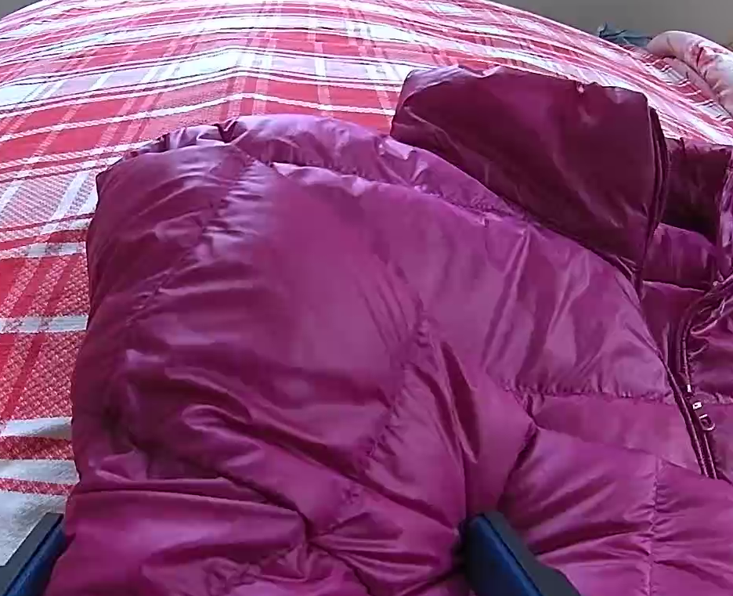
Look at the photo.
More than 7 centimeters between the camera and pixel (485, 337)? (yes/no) yes
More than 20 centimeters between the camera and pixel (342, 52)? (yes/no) yes
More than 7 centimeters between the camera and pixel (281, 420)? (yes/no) yes
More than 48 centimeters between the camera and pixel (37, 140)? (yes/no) no
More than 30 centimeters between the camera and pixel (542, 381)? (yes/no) no
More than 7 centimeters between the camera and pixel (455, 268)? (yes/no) yes
